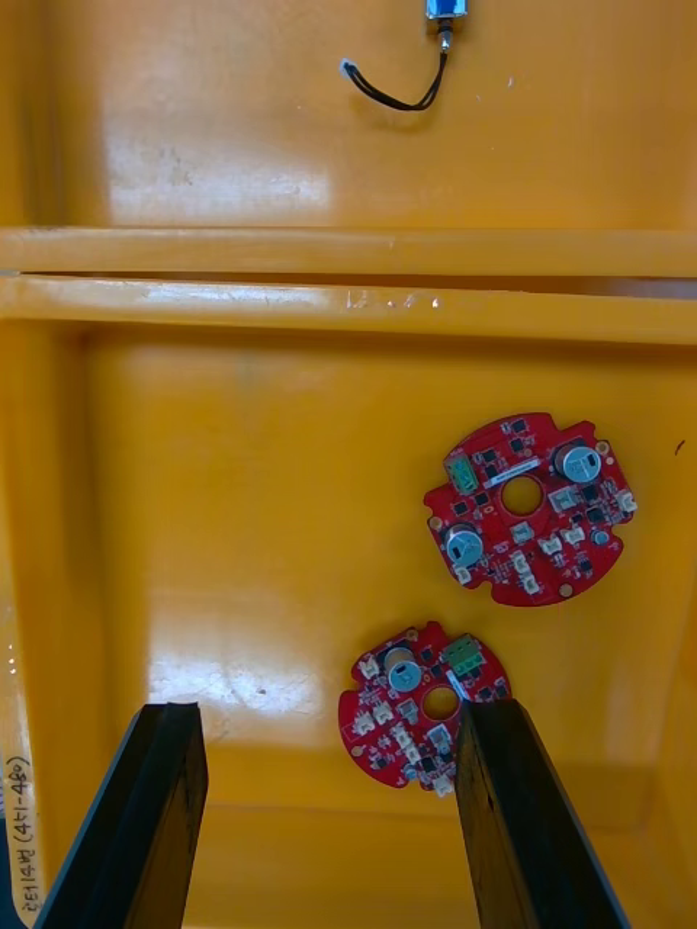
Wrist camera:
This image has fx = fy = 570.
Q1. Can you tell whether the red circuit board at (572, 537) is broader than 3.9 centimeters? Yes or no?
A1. yes

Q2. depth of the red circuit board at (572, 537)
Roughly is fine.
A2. 10 inches

